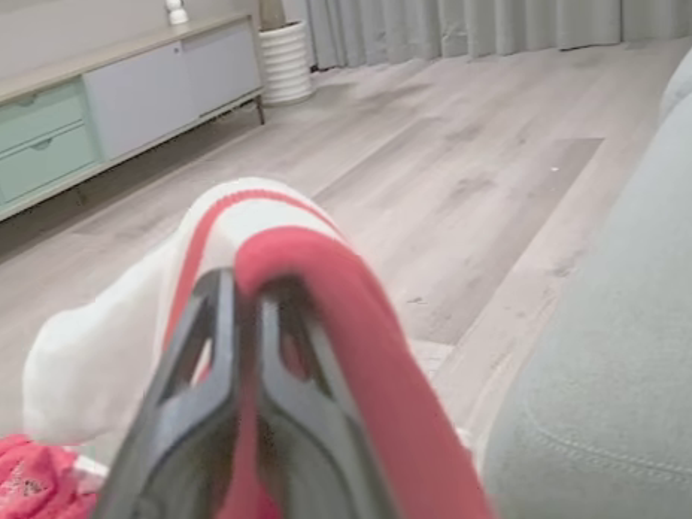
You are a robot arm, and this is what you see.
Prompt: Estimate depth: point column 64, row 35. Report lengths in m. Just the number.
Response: 2.80

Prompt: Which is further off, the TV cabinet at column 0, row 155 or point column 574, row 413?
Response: TV cabinet at column 0, row 155

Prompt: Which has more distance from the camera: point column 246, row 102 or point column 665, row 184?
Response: point column 246, row 102

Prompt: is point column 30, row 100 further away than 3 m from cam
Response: no

